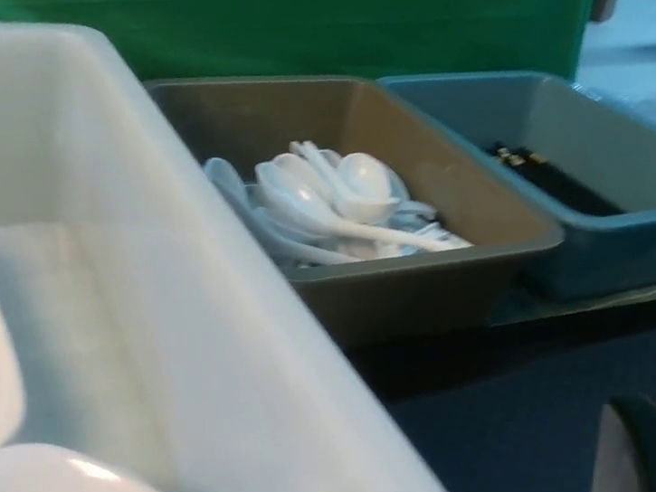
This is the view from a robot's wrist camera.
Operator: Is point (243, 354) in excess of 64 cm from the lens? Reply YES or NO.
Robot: NO
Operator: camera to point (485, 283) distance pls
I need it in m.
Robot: 0.517 m
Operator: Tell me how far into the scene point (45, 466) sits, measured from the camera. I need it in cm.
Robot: 36.4 cm
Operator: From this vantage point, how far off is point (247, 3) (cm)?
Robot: 67.6 cm
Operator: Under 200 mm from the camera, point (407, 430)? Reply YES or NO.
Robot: NO
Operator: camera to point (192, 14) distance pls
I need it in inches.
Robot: 26.1 in
